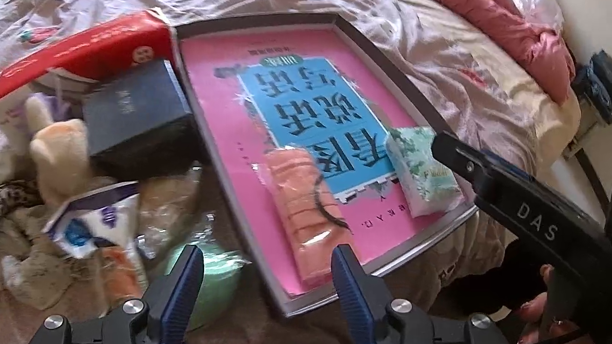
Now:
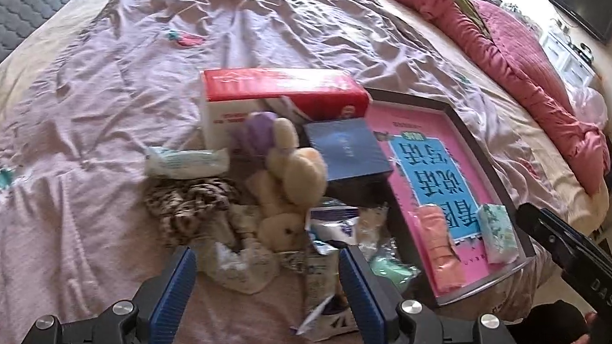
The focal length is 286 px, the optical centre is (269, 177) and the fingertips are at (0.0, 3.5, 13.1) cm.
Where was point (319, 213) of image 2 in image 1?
[80, 202]
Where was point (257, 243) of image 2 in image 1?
[36, 250]
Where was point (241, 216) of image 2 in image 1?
[25, 221]
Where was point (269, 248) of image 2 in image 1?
[52, 253]
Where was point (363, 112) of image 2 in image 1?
[167, 50]
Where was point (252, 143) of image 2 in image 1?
[28, 135]
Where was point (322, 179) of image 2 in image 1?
[68, 158]
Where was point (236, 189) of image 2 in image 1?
[26, 190]
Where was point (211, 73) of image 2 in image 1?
[4, 71]
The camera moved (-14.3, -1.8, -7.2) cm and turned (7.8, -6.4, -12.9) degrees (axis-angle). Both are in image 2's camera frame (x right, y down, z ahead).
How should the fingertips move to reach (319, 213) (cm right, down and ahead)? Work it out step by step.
Match in image 1: (80, 202)
Lens distortion: too large to triangulate
Depth ≈ 23.0 cm
Right of the camera = (x - centre x) · depth / focal length = (319 - 269) · 23.0 / 286 = 4.0 cm
Down from the camera = (y - centre y) · depth / focal length = (213 - 177) · 23.0 / 286 = 2.9 cm
Offset = (right, down, depth) - fingertips = (4.0, 2.9, 23.0) - (0.0, 3.5, 13.1) = (4.0, -0.6, 9.9) cm
Is that point where the fingertips would close? no
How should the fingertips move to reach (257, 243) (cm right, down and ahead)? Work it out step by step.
Match in image 1: (36, 250)
Lens distortion: too large to triangulate
Depth ≈ 22.6 cm
Right of the camera = (x - centre x) · depth / focal length = (257 - 269) · 22.6 / 286 = -0.9 cm
Down from the camera = (y - centre y) · depth / focal length = (243 - 177) · 22.6 / 286 = 5.2 cm
Offset = (right, down, depth) - fingertips = (-0.9, 5.2, 22.6) - (0.0, 3.5, 13.1) = (-0.9, 1.7, 9.5) cm
Is that point where the fingertips would close? no
